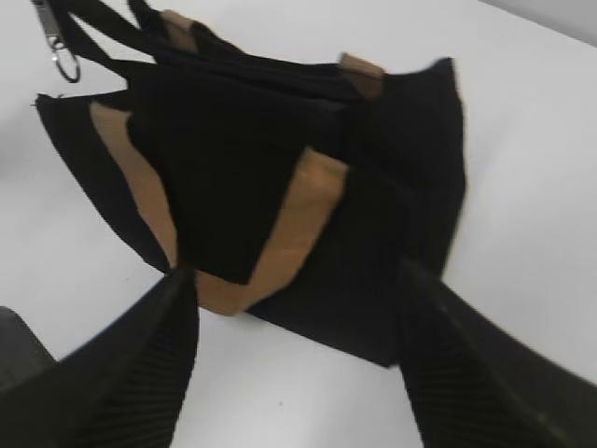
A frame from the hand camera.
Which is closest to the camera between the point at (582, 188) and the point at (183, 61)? The point at (183, 61)
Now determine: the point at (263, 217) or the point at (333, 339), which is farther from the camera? The point at (333, 339)
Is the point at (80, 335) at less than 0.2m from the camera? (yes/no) No
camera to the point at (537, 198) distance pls 0.374m
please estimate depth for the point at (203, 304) 0.330m
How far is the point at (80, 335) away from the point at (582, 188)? 0.429m
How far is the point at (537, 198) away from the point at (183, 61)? 0.293m
